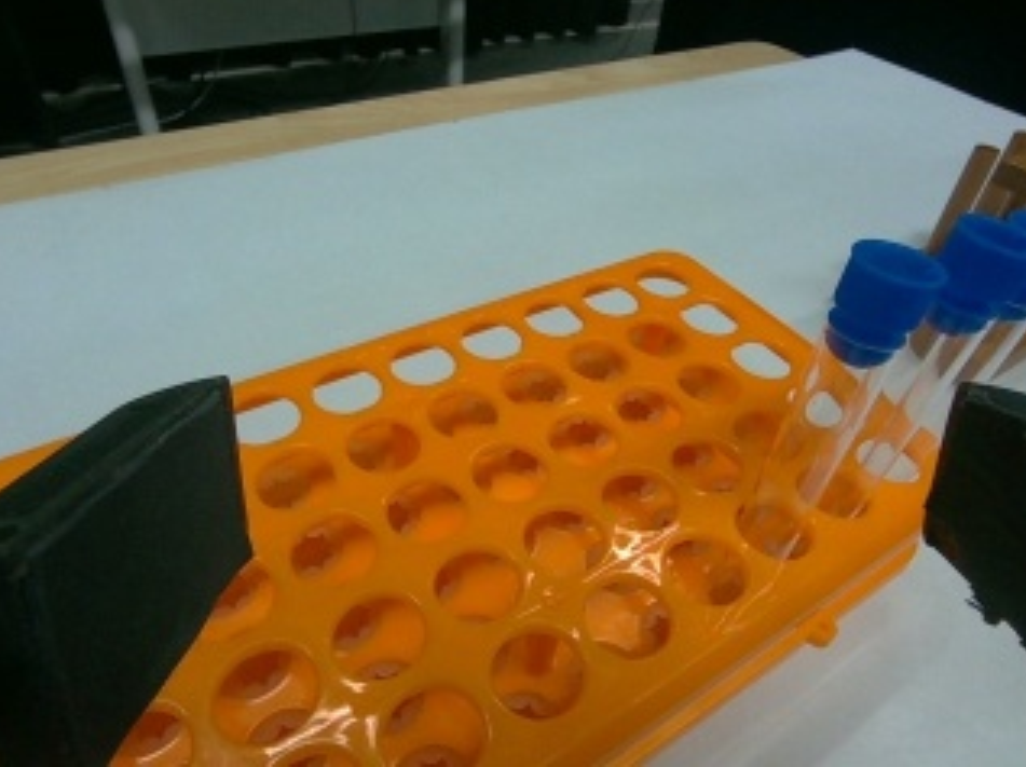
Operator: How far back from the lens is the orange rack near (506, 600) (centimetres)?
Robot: ~14.9 centimetres
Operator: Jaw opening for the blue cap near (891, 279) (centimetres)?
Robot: ~1.5 centimetres
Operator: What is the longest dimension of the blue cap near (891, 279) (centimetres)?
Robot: ~2.3 centimetres
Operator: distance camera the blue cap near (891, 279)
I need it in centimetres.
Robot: ~11.9 centimetres
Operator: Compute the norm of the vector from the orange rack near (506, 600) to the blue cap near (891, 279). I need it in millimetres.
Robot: ~97 millimetres
